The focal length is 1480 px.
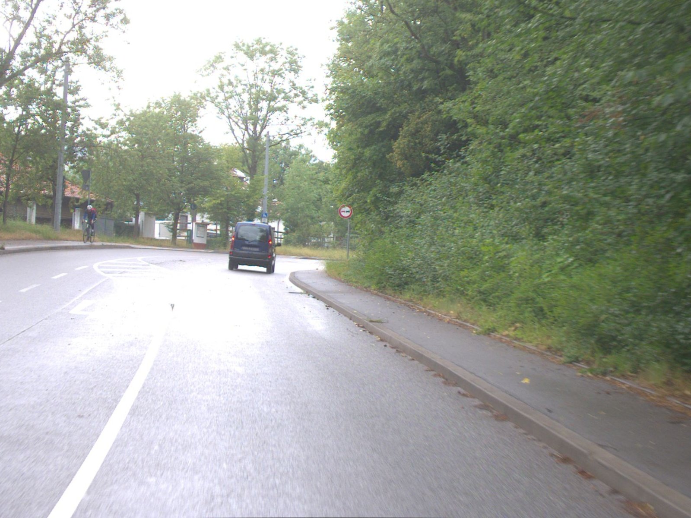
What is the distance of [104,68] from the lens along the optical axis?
64351 millimetres

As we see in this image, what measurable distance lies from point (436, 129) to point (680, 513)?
29.2 meters

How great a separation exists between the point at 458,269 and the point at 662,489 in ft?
61.1

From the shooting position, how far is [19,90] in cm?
6585

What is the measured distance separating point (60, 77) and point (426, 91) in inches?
1476

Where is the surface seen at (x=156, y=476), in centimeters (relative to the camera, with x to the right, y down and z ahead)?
(-114, 130, 889)

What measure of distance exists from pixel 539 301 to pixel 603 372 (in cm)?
530

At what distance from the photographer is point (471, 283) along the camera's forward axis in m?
25.6

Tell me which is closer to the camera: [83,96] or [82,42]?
[82,42]

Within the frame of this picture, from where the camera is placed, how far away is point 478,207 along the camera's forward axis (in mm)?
28310

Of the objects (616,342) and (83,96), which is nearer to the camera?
(616,342)

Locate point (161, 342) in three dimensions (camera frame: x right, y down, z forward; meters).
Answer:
(-2.31, 1.04, 18.50)

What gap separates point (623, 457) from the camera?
372 inches

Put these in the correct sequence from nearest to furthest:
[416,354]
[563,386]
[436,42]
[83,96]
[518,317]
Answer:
[563,386] → [416,354] → [518,317] → [436,42] → [83,96]

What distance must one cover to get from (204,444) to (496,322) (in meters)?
11.2

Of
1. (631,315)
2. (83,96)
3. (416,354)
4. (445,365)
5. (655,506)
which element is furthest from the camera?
(83,96)

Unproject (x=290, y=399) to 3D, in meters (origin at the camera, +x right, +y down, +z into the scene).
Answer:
(-0.49, 1.22, 12.94)

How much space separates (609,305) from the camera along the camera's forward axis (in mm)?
15442

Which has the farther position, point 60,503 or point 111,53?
point 111,53

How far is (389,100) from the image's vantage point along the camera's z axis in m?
39.0

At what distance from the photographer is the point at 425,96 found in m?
40.8

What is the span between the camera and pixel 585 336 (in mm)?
16166

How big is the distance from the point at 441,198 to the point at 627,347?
1728 centimetres
